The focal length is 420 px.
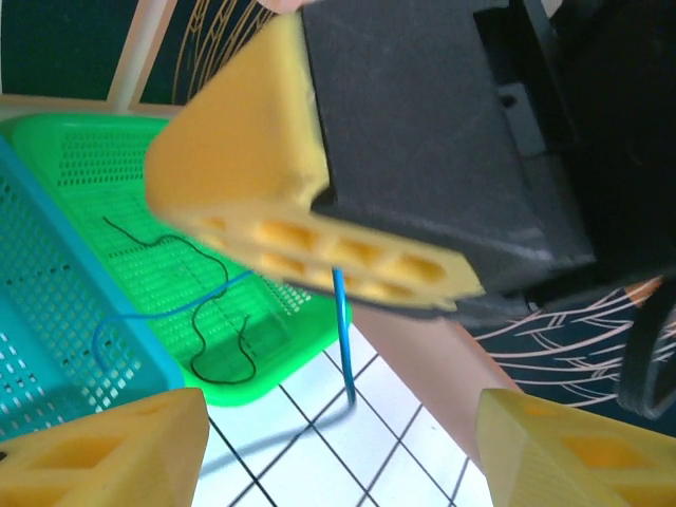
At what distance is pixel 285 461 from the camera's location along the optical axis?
17.63 inches

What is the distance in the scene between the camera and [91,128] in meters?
0.477

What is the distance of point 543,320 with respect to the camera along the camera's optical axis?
0.580 m

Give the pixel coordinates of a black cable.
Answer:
[196, 331]

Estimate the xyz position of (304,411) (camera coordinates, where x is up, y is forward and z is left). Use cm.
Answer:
(-18.8, 50.5, 3.8)

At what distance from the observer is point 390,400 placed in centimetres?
60.4

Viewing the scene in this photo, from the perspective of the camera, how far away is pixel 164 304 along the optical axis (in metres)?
0.482

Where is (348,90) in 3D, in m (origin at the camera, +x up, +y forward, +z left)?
(0.024, 0.061, -0.002)

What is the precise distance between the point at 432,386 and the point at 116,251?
0.510m

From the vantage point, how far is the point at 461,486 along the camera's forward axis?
0.572 metres

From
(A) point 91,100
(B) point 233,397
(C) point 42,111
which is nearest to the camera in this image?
(B) point 233,397

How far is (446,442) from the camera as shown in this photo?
61.5 cm

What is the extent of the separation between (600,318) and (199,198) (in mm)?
609

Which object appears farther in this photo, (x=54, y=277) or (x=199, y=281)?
(x=199, y=281)

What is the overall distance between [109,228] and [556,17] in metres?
0.528

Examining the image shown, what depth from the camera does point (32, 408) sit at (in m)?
0.344

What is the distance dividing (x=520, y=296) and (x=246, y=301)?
50.1 cm

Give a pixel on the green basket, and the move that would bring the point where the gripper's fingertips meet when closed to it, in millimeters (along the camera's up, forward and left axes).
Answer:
(106,169), offset (143, 430, 292)

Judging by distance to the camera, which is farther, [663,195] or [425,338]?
[425,338]
